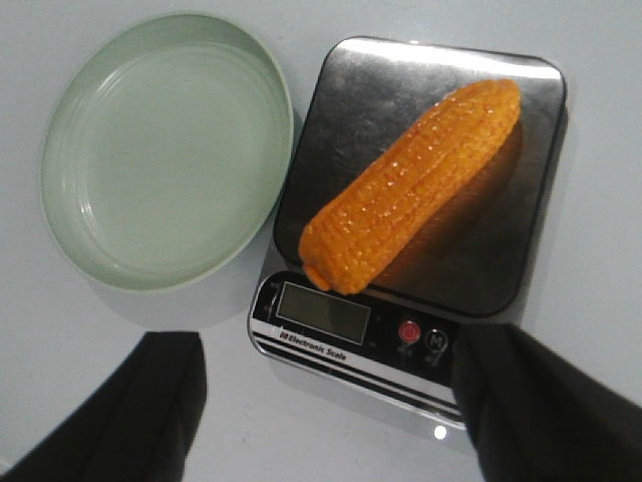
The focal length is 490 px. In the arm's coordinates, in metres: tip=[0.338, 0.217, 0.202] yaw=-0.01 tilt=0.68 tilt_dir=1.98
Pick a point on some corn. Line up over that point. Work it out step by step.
Corn: at (355, 236)
Going straight down, the gripper lands at: (425, 359)
Error right in the picture ≈ -0.022 m
Error up in the picture ≈ 0.057 m
Picture right, in the arm's axes = (cos(yaw), sin(yaw)) = (cos(-0.01), sin(-0.01)) = (1.000, -0.010)
Picture up, in the arm's axes = (-sin(yaw), cos(yaw)) = (0.010, 1.000)
Move = error right × picture right + error up × picture up = -0.022 × (1.000, -0.010) + 0.057 × (0.010, 1.000) = (-0.021, 0.057) m
Goal = tip + move = (0.338, 0.217) + (-0.021, 0.057) = (0.317, 0.274) m
Length of the move = √((-0.021)² + 0.057²) = 0.061 m
Lined up to begin with (within 0.02 m)? 0.061 ≥ 0.02, so no
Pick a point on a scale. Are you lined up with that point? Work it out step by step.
Scale: at (382, 340)
Going straight down, the gripper lands at: (425, 359)
Error right in the picture ≈ -0.022 m
Error up in the picture ≈ 0.010 m
Picture right, in the arm's axes = (cos(yaw), sin(yaw)) = (cos(-0.01), sin(-0.01)) = (1.000, -0.010)
Picture up, in the arm's axes = (-sin(yaw), cos(yaw)) = (0.010, 1.000)
Move = error right × picture right + error up × picture up = -0.022 × (1.000, -0.010) + 0.010 × (0.010, 1.000) = (-0.022, 0.010) m
Goal = tip + move = (0.338, 0.217) + (-0.022, 0.010) = (0.316, 0.227) m
Length of the move = √((-0.022)² + 0.010²) = 0.024 m
Lined up (within 0.02 m)? 0.024 ≥ 0.02, so no
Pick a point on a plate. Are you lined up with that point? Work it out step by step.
Plate: at (168, 145)
Going straight down, the gripper lands at: (425, 359)
Error right in the picture ≈ -0.175 m
Error up in the picture ≈ 0.154 m
Picture right, in the arm's axes = (cos(yaw), sin(yaw)) = (cos(-0.01), sin(-0.01)) = (1.000, -0.010)
Picture up, in the arm's axes = (-sin(yaw), cos(yaw)) = (0.010, 1.000)
Move = error right × picture right + error up × picture up = -0.175 × (1.000, -0.010) + 0.154 × (0.010, 1.000) = (-0.173, 0.156) m
Goal = tip + move = (0.338, 0.217) + (-0.173, 0.156) = (0.165, 0.373) m
Length of the move = √((-0.173)² + 0.156²) = 0.233 m
Lined up (within 0.02 m)? 0.233 ≥ 0.02, so no
